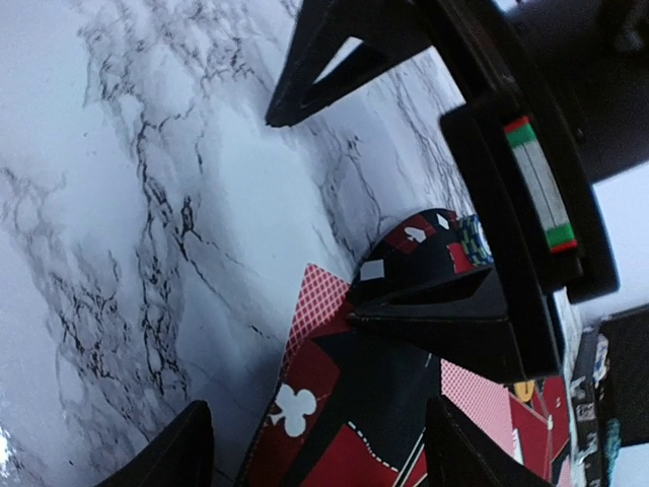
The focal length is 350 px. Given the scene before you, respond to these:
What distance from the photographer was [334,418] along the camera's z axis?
0.117 metres

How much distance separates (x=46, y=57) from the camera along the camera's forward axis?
0.100 metres

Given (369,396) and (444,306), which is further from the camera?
(369,396)

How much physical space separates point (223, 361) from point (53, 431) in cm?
6.3

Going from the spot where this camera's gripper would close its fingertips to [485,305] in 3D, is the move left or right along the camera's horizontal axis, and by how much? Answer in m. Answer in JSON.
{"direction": "right", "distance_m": 0.046}

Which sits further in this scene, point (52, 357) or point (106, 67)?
point (106, 67)

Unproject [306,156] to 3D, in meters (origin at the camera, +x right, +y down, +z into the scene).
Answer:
(-0.005, -0.043, 0.175)

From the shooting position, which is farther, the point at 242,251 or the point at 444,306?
the point at 242,251

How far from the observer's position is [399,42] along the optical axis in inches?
4.61

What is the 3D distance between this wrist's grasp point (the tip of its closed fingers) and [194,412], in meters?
0.036

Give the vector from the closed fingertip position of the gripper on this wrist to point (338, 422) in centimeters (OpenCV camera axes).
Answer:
(0.7, 1.5, 2.4)

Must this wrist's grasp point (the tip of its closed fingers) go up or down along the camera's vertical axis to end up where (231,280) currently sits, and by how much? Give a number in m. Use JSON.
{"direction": "up", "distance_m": 0.037}

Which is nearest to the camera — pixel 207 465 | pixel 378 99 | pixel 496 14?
pixel 496 14

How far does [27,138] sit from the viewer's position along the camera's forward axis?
0.091m

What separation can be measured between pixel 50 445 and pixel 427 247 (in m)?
0.192

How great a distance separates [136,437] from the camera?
3.39 inches

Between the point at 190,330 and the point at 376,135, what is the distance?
173 mm

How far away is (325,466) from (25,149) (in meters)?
0.155

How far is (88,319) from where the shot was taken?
90 mm

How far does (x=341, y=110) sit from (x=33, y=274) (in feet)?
0.613

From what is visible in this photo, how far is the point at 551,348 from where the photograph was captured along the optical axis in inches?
2.66

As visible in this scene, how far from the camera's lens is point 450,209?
0.258 metres

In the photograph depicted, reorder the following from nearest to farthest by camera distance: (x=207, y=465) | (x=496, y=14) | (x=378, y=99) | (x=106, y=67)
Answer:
(x=496, y=14), (x=207, y=465), (x=106, y=67), (x=378, y=99)

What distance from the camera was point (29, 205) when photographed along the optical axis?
0.087 metres

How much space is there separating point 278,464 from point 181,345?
5.1cm

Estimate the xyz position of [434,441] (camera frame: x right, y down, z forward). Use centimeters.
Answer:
(3.4, 5.7, 8.5)

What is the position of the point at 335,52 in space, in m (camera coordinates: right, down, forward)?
(0.007, -0.065, 0.109)
